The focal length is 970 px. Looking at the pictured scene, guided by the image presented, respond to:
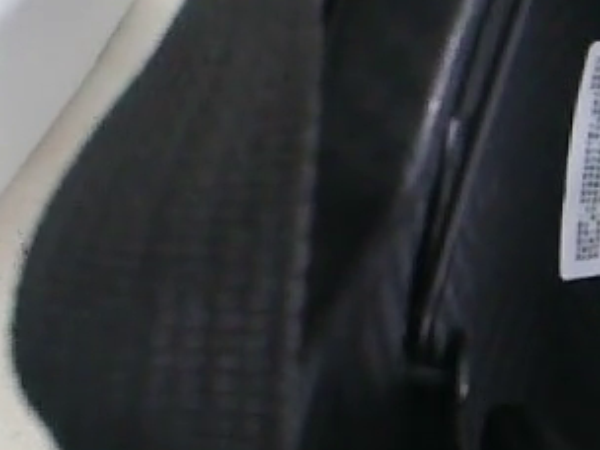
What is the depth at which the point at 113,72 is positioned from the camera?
0.210m

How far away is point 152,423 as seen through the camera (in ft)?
0.230

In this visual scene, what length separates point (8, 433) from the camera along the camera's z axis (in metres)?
0.207

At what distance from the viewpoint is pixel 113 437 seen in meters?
0.071

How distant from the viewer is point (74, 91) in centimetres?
20.6
